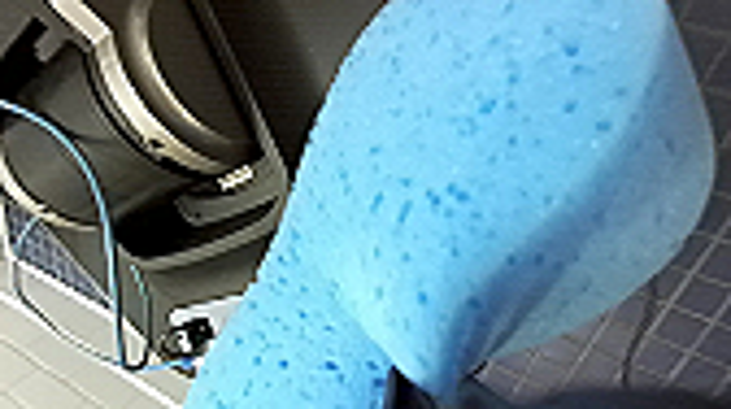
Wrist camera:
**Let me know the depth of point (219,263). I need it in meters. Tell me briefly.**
Point (219,263) sits 0.322 m from the camera.

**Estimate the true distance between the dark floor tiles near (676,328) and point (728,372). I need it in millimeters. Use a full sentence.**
Taking depth into account, the dark floor tiles near (676,328) and point (728,372) are 83 mm apart.

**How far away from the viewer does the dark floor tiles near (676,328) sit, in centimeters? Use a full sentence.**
Relative to the camera, the dark floor tiles near (676,328) sits at a depth of 49.6 cm.

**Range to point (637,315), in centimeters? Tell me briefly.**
The distance from the camera to point (637,315) is 50.9 cm.

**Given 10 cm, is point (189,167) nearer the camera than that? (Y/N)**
N

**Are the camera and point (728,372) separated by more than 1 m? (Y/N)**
N

